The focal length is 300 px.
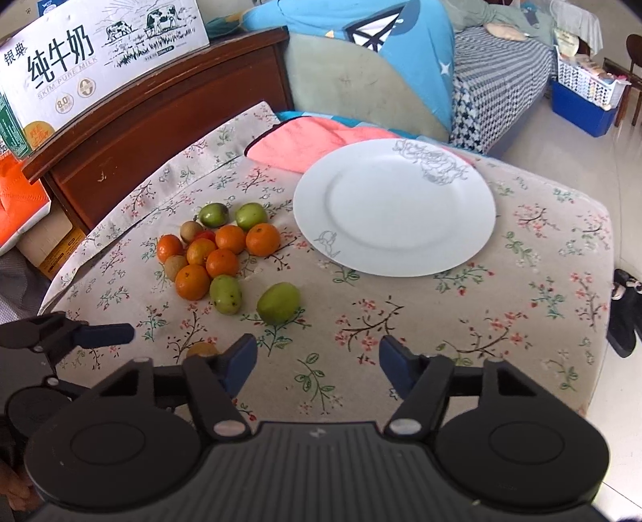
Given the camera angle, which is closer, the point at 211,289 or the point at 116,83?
the point at 211,289

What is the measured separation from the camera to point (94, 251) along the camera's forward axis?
338 millimetres

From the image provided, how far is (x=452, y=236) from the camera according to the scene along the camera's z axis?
25.0 cm

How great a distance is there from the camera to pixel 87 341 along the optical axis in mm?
178

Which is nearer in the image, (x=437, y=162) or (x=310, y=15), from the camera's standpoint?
(x=437, y=162)

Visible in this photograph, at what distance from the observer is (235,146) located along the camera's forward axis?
1.459ft

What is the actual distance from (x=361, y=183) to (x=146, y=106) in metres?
0.336

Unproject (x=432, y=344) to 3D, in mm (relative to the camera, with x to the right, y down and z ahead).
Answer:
(84, 54, 201)

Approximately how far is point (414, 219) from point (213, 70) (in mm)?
396

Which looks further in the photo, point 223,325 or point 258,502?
point 223,325

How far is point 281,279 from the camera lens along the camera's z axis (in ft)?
0.861

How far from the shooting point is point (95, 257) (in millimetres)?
355

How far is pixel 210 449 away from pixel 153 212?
1.391 feet

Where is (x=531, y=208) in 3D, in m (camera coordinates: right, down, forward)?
(0.245, -0.071, 0.271)

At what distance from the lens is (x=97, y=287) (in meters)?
0.310

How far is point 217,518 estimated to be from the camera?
0.032 meters

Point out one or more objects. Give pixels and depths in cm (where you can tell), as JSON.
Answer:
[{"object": "flowered tablecloth", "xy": [521, 281], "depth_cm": 21.9}, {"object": "pink folded cloth", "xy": [292, 148], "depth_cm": 37.3}, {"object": "desk", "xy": [593, 224]}, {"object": "loose round green fruit", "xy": [278, 302], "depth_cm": 22.1}]

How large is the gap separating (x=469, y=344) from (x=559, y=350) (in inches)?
3.33
